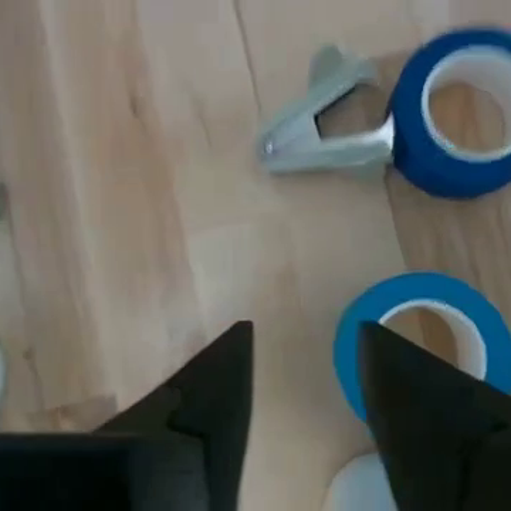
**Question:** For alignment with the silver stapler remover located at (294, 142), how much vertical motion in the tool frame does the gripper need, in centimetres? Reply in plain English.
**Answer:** 3.6cm up relative to the gripper axis.

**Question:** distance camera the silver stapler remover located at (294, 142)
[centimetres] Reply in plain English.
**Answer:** 18.7cm, roughly.

